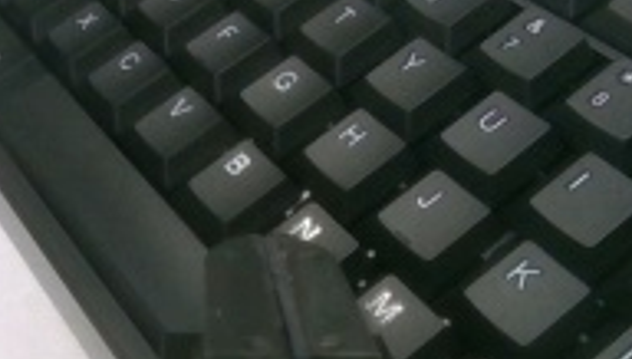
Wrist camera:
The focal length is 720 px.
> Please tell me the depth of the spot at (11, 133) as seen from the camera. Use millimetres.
~141 mm
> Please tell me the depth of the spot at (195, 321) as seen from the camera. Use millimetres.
~100 mm
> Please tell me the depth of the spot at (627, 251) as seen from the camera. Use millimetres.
~115 mm
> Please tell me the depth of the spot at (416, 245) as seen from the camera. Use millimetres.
~116 mm
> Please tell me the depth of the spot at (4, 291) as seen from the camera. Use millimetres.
~139 mm
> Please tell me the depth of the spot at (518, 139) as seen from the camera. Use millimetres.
~125 mm
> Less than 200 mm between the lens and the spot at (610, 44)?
Yes
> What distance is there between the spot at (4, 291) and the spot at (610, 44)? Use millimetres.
~126 mm
